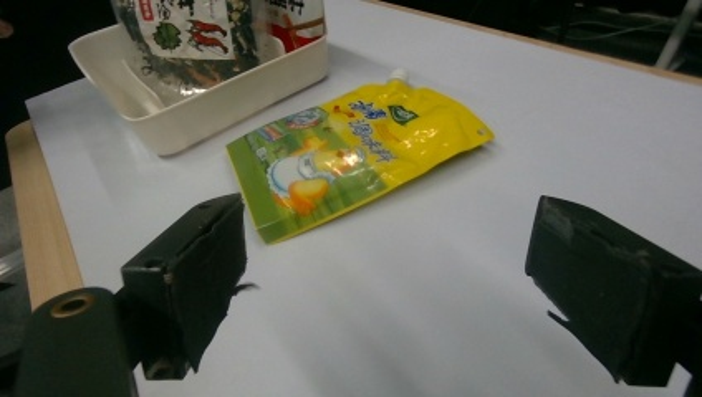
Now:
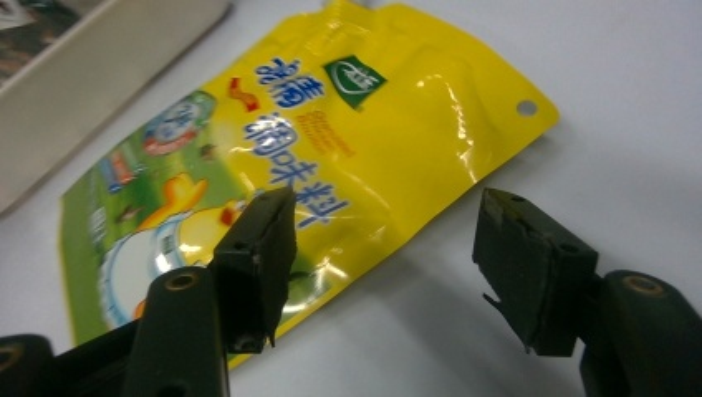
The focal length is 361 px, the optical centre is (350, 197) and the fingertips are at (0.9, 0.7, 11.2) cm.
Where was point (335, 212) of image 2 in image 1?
[392, 159]
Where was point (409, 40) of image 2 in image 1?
[430, 102]
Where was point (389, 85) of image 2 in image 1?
[419, 118]
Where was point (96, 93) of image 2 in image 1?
[250, 100]
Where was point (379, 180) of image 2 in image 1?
[412, 151]
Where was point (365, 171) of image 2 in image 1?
[405, 147]
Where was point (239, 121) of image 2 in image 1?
[344, 120]
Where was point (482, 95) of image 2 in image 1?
[462, 125]
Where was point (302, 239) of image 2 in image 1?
[376, 166]
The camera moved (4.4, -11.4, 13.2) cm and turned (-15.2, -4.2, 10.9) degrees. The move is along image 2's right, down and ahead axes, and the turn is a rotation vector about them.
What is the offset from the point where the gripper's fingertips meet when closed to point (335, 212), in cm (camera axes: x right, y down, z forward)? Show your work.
In image 1: (392, 159)
Lens distortion: small
Corrected for the turn = (392, 159) rotated by (15.2, 4.2, -10.9) degrees = (405, 46)
Shift in y = 46 − 212 = -166 px
Pixels from centre = 46 − 197 = -151 px
Depth = (focal length × move down − pixels from centre × move ahead) / shift = (361 × (-11.4) − (-151) × 13.2) / (-166) = (-4115.4 − (-1993.2)) / (-166) = -2122.2 / (-166) = 12.8 cm
Right of the camera = (x − centre x) × depth / focal length = (335 − 350) × 12.8 / 361 = -0.5 cm
Down from the camera = (y − centre y) × depth / focal length = (212 − 197) × 12.8 / 361 = 0.5 cm
Offset = (right, down, depth) − fingertips = (-0.5, 0.5, 12.8) − (0.9, 0.7, 11.2) = (-1.4, -0.2, 1.6) cm
Between the fingers? no
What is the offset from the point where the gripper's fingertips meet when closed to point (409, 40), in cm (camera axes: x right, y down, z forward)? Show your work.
In image 1: (430, 102)
Lens distortion: small
Corrected for the turn = (430, 102) rotated by (15.2, 4.2, -10.9) degrees = (438, -32)
Shift in y = -32 − 40 = -72 px
Pixels from centre = -32 − 197 = -229 px
Depth = (focal length × move down − pixels from centre × move ahead) / shift = (361 × (-11.4) − (-229) × 13.2) / (-72) = (-4115.4 − (-3022.8)) / (-72) = -1092.6 / (-72) = 15.2 cm
Right of the camera = (x − centre x) × depth / focal length = (409 − 350) × 15.2 / 361 = 2.5 cm
Down from the camera = (y − centre y) × depth / focal length = (40 − 197) × 15.2 / 361 = -6.6 cm
Offset = (right, down, depth) − fingertips = (2.5, -6.6, 15.2) − (0.9, 0.7, 11.2) = (1.6, -7.3, 4.0) cm
Between the fingers? no
